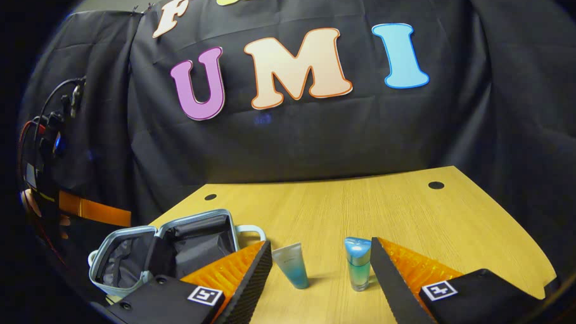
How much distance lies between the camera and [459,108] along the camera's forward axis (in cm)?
51.7

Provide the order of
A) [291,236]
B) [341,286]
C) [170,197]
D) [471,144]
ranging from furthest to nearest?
[170,197], [471,144], [291,236], [341,286]

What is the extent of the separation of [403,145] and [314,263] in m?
0.535

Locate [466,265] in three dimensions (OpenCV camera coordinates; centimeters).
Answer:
(32.6, 23.5, 22.0)

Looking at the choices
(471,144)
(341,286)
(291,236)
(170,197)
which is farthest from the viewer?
(170,197)

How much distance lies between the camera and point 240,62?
2.112 feet

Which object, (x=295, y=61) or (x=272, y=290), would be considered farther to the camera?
(x=295, y=61)

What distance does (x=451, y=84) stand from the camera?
497 millimetres

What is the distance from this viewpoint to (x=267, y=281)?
33.8 cm

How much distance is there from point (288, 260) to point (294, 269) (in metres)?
0.031

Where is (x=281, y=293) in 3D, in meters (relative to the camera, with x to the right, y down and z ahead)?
(-0.024, 0.278, 0.305)

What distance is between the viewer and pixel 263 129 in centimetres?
71.2

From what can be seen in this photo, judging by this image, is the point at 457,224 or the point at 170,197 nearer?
the point at 457,224

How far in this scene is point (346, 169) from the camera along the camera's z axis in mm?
704

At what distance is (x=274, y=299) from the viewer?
0.291 meters

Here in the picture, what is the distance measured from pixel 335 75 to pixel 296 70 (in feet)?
0.433

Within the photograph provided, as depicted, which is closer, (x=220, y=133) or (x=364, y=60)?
(x=364, y=60)

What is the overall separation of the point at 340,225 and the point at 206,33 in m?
0.925

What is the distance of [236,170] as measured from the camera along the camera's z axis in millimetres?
808

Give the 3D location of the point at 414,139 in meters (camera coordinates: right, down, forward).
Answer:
(0.444, -0.090, 0.608)

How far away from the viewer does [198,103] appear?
721 mm

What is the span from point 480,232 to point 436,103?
0.513 meters

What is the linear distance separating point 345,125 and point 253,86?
0.357 meters
